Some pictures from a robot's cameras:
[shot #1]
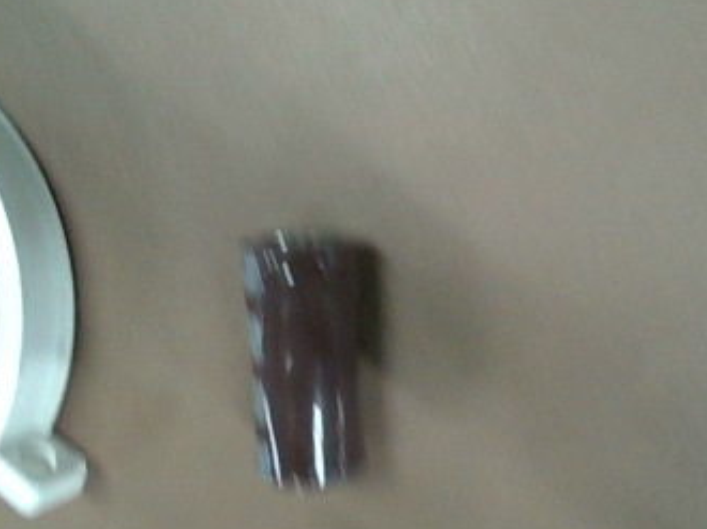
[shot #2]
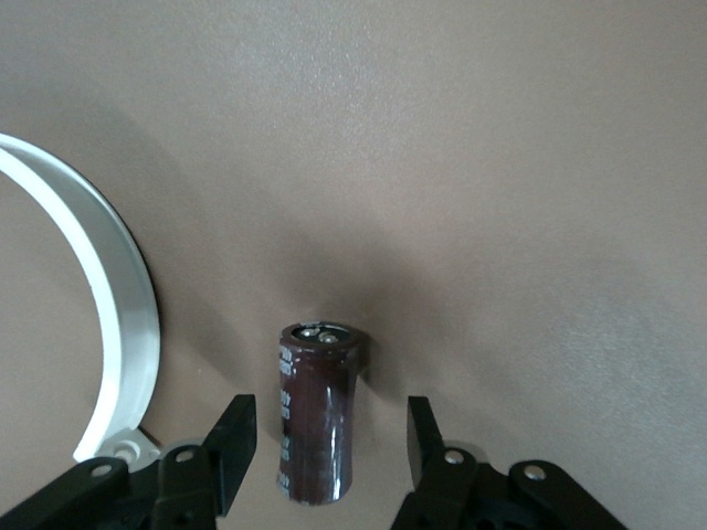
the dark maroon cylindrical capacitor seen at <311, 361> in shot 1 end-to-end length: 2.5 inches
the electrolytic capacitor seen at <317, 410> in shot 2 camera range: 5.8 inches
